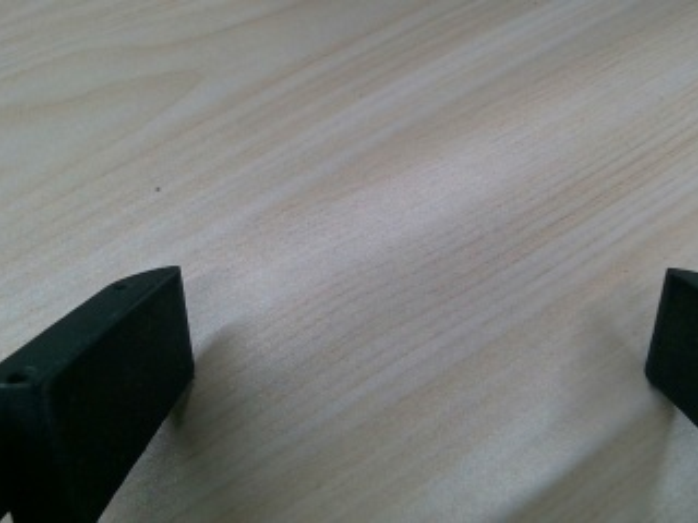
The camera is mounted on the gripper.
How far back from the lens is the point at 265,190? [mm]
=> 152
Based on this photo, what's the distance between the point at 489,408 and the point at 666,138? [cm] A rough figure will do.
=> 11
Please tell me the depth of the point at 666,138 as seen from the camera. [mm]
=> 155
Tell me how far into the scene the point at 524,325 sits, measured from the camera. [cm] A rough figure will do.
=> 13
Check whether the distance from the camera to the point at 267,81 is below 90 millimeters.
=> Nope.
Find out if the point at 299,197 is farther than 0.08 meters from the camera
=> Yep.
